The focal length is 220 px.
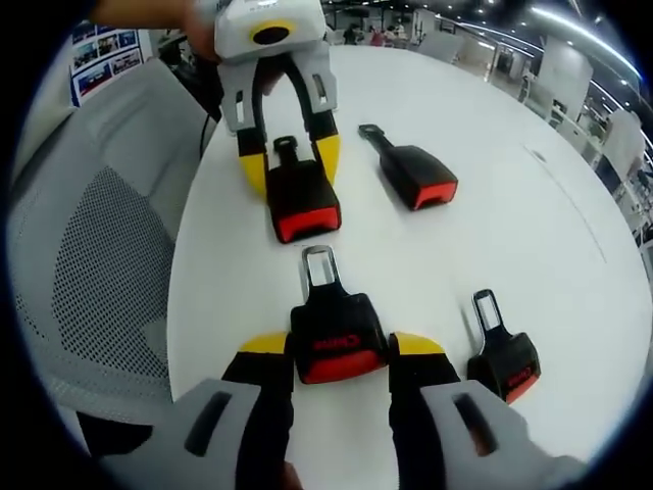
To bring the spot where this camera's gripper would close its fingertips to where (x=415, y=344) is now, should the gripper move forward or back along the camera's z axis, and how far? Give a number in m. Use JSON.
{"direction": "back", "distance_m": 0.034}

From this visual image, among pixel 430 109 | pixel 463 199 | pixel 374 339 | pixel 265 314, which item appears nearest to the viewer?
pixel 374 339

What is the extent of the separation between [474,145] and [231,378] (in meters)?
0.376

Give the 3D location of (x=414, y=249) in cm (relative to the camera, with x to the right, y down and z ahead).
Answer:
(6.7, 0.3, 16.8)

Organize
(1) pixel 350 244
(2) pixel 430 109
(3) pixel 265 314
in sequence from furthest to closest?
(2) pixel 430 109 → (1) pixel 350 244 → (3) pixel 265 314

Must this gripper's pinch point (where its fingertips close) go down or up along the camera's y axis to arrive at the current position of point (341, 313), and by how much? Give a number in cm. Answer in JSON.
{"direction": "up", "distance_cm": 2.3}

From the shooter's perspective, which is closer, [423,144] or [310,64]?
[310,64]

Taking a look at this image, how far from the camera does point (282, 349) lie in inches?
3.51

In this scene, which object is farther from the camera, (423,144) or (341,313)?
(423,144)

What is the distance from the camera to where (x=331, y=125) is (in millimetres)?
158

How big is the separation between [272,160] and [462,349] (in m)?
0.258

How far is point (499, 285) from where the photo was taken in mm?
146

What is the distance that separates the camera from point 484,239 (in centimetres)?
17.4

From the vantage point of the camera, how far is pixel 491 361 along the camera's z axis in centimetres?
9.4

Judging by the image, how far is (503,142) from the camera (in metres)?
0.264

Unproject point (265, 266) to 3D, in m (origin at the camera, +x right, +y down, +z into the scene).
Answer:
(-0.050, 0.016, 0.158)

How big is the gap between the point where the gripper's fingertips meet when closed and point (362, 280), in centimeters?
4.9

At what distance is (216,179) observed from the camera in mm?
221

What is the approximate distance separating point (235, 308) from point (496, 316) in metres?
0.193

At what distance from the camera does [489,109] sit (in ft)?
1.116

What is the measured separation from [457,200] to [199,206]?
276mm

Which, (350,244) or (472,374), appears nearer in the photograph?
(472,374)

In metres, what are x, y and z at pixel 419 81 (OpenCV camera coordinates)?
(0.223, -0.418, 0.400)

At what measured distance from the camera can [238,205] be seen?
0.195 metres

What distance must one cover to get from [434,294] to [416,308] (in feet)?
0.062

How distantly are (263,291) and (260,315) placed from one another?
0.018 m

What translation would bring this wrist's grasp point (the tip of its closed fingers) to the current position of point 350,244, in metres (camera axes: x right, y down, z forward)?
(0.010, -0.063, 0.045)
